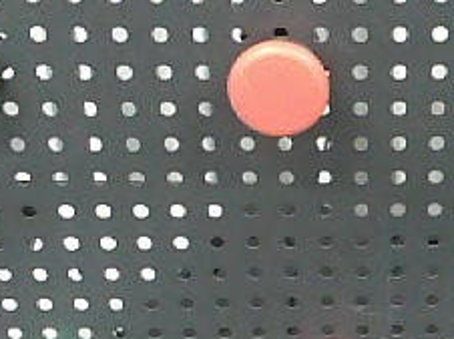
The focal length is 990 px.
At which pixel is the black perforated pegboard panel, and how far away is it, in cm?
(189, 179), 41.7 cm
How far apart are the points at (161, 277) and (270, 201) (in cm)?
6.2
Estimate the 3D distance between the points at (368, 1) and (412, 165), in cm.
7.2
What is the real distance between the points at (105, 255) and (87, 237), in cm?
1.1
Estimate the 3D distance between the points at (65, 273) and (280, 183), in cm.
10.6
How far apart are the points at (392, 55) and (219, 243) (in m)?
0.114
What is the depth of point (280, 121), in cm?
38.3
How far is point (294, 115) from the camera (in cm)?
38.1
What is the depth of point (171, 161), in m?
0.413
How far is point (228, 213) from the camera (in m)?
0.427
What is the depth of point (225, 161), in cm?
41.4
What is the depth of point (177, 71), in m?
0.395
